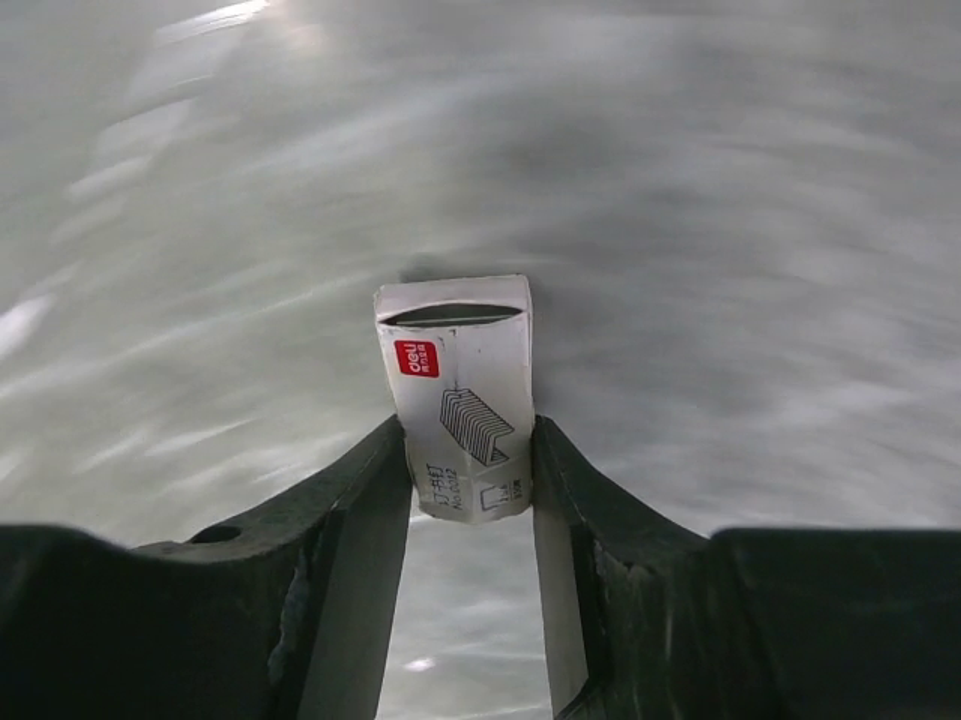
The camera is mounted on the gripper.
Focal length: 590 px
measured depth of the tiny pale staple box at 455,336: 112 mm
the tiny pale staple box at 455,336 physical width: 29 mm
